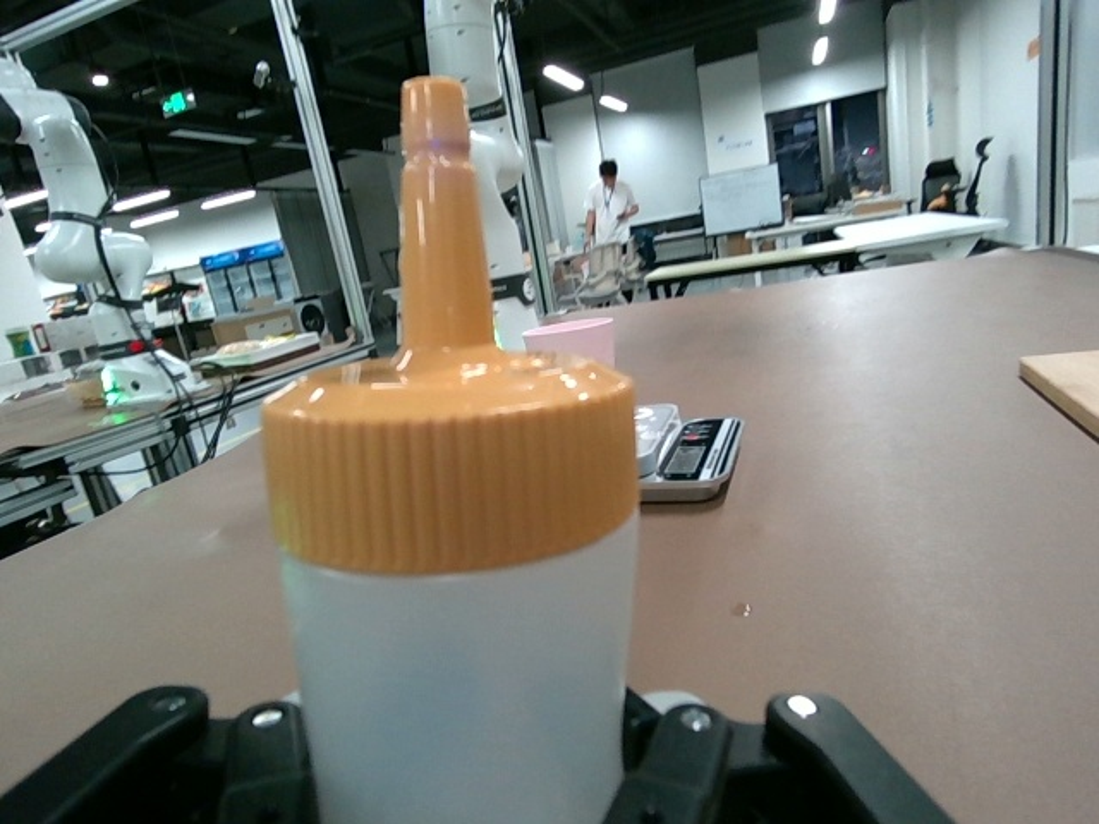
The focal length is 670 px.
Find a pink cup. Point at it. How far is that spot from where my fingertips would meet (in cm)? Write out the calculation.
Where the fingertips would meet: pixel (509, 656), depth ≈ 16.4 cm
Pink cup: pixel (589, 339), depth ≈ 52.2 cm
Ahead = object depth - fingertip depth = 52.2 - 16.4 = 35.8 cm
Right of the fingertips ≈ 3.9 cm
Down from the fingertips ≈ -11.9 cm
Straight-line distance = √(ahead² + right² + down²) = √(35.8² + 3.9² + (-11.9)²) = 37.9 cm
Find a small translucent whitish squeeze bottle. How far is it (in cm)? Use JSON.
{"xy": [452, 481], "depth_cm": 7.4}
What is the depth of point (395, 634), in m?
0.08
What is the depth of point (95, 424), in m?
1.35
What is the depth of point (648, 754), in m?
0.10
